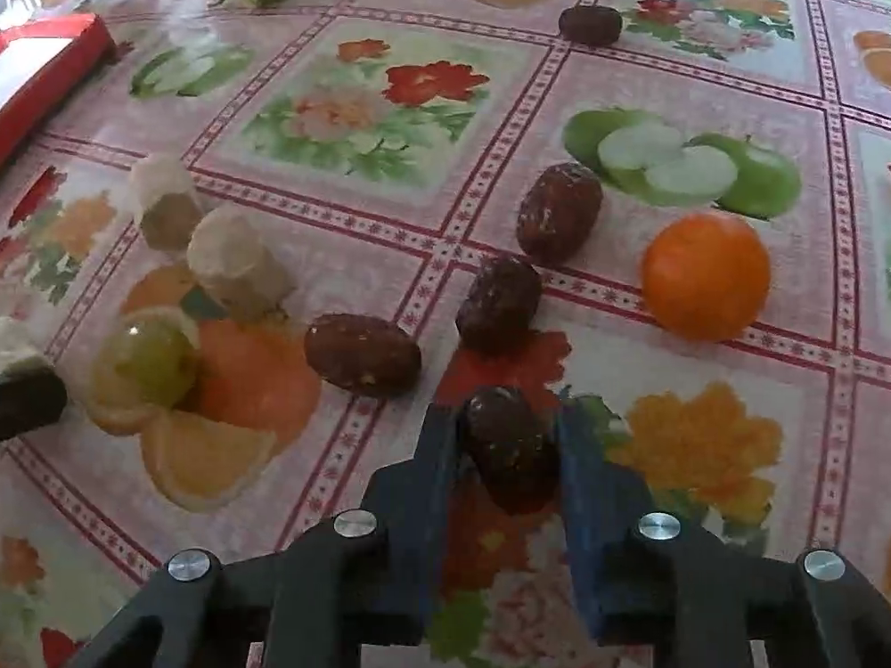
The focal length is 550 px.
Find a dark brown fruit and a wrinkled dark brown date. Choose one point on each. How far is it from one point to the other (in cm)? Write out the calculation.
Dark brown fruit: at (496, 311), depth ≈ 13.3 cm
Wrinkled dark brown date: at (363, 355), depth ≈ 12.5 cm
Gap in the image plane ≈ 3.3 cm
Depth gap = 13.3 − 12.5 = 0.8 cm
Total distance = √(gap in the image plane² + depth gap²) = √(3.3² + 0.8²) = 3.4 cm
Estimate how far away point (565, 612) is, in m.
0.10
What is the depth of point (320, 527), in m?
0.08
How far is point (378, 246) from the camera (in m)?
0.16
